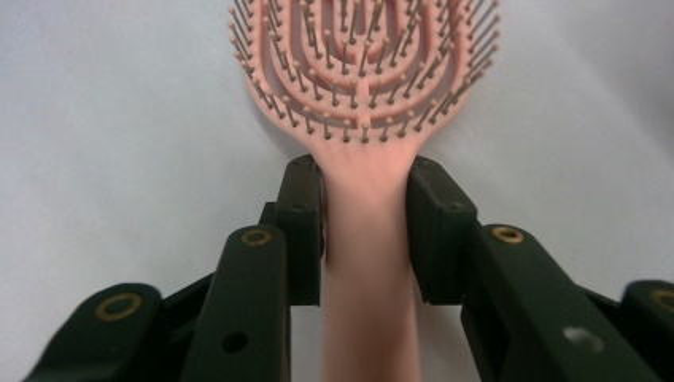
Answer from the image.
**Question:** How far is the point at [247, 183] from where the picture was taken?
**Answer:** approximately 112 mm

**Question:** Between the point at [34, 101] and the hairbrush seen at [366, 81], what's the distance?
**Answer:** approximately 111 mm

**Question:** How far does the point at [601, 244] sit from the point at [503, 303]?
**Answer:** approximately 76 mm

